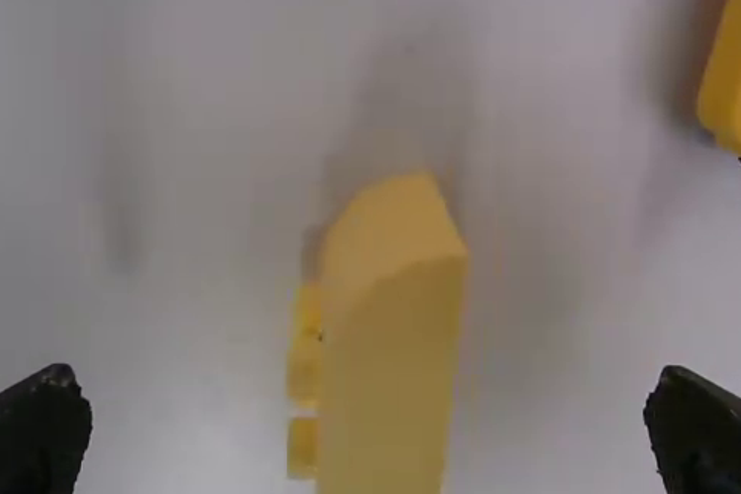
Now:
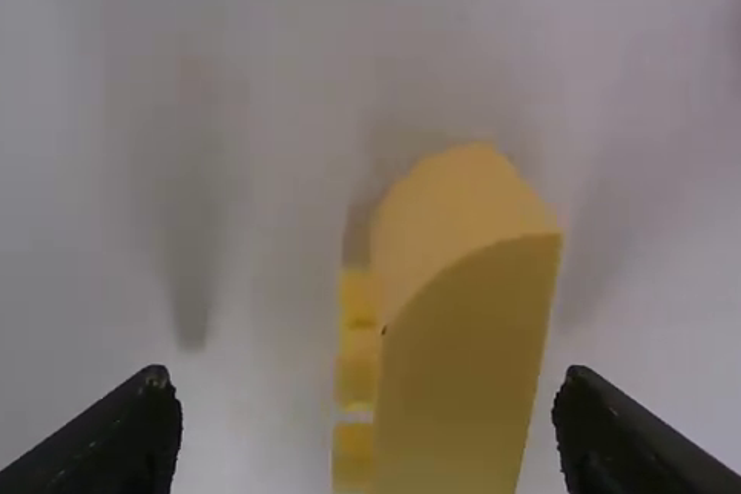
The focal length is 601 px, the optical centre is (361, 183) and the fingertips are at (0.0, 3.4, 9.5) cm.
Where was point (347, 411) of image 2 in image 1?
[300, 407]
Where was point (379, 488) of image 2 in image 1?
[325, 474]
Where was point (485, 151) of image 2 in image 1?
[419, 182]
